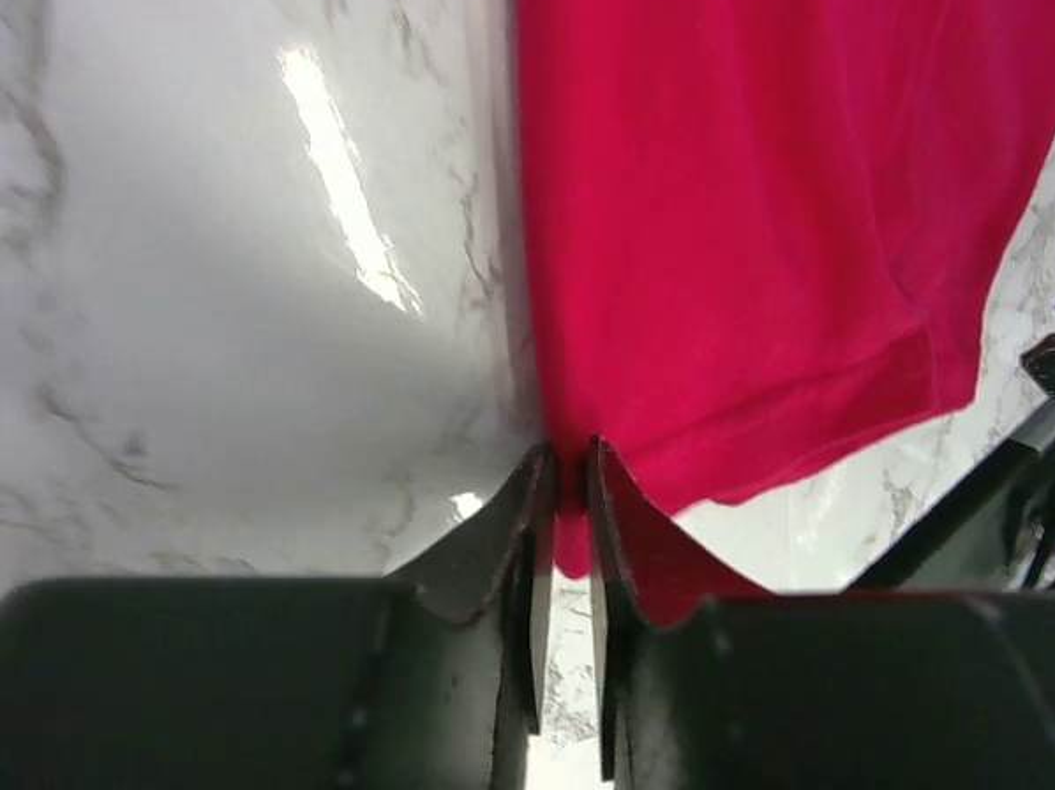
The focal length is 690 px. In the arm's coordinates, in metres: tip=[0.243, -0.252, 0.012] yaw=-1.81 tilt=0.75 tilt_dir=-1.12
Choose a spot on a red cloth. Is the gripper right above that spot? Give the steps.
Red cloth: at (785, 141)
Going straight down, the gripper lands at: (567, 455)
Error right in the picture ≈ 0.061 m
Error up in the picture ≈ 0.060 m
Picture right, in the arm's axes = (cos(yaw), sin(yaw)) = (cos(-1.81), sin(-1.81)) = (-0.237, -0.972)
Picture up, in the arm's axes = (-sin(yaw), cos(yaw)) = (0.972, -0.237)
Move = error right × picture right + error up × picture up = 0.061 × (-0.237, -0.972) + 0.060 × (0.972, -0.237) = (0.044, -0.074) m
Goal = tip + move = (0.243, -0.252) + (0.044, -0.074) = (0.287, -0.326) m
Distance to move = √(0.044² + (-0.074)²) = 0.086 m
Lined up (within 0.02 m)? 0.086 ≥ 0.02, so no
